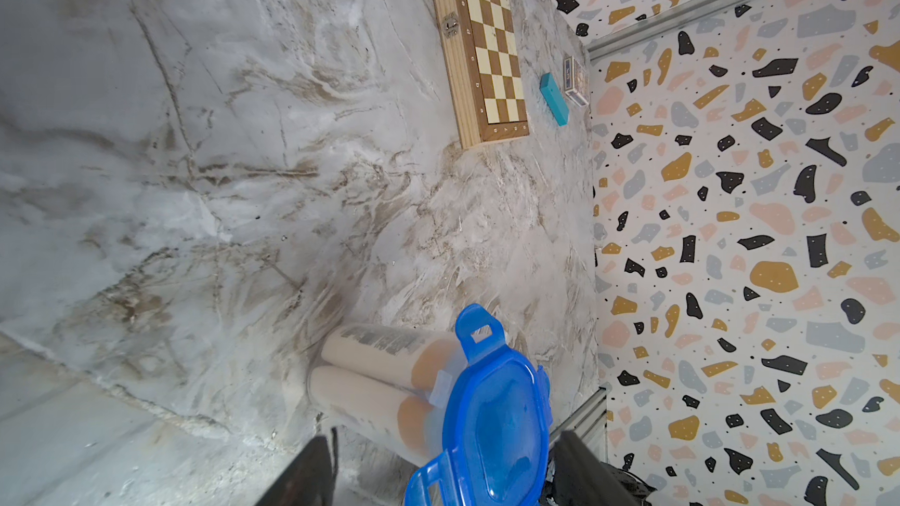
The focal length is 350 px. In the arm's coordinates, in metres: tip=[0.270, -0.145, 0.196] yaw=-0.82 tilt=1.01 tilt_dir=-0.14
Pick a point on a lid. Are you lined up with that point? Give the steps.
Lid: pixel (486, 472)
Going straight down, the gripper lands at: (210, 364)
Gap right in the image ≈ 0.071 m
Gap up in the image ≈ -0.041 m
Image right, in the arm's axes = (cos(yaw), sin(yaw)) = (cos(-0.82), sin(-0.82)) = (0.682, -0.731)
Image up, in the arm's axes = (-sin(yaw), cos(yaw)) = (0.731, 0.682)
Move = gap right × image right + gap up × image up = 0.071 × (0.682, -0.731) + (-0.041) × (0.731, 0.682) = (0.018, -0.080) m
New position = tip + move = (0.270, -0.145) + (0.018, -0.080) = (0.288, -0.225) m
Distance to move = √(0.018² + (-0.080)²) = 0.082 m
Lined up (within 0.02 m)? 0.082 ≥ 0.02, so no
